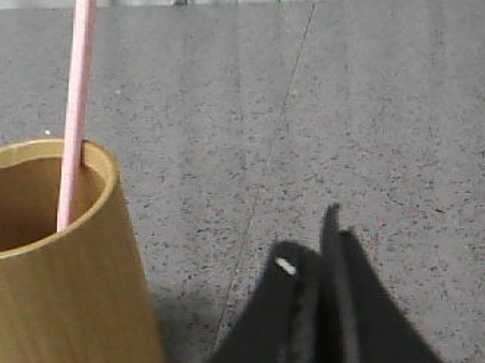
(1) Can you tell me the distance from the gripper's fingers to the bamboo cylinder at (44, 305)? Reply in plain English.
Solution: The fingertips are 206 millimetres from the bamboo cylinder at (44, 305).
